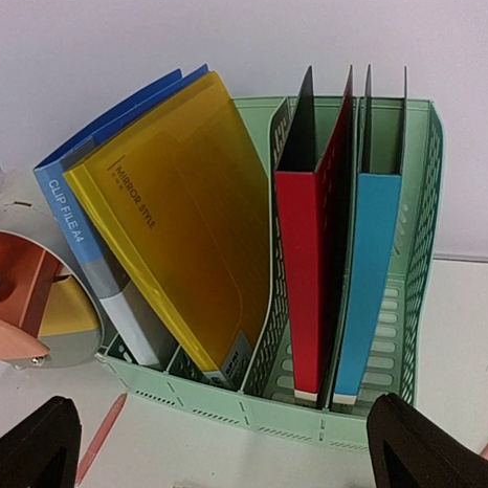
Question: Counting pixel columns from the left edge, does the blue file box @ (371, 267) come after the middle column?
Answer: Yes

Question: From the camera's view, does the yellow folder @ (173, 216) add to the count of things on the gripper's right side?
Answer: No

Question: For someone opposite the camera, to bring the yellow folder @ (173, 216) closer to the blue folder @ (72, 211), should I say move it to your left or right?
Answer: Right

Question: Would shoving the blue file box @ (371, 267) leftward bring it closer to the middle of the picture?
Answer: Yes

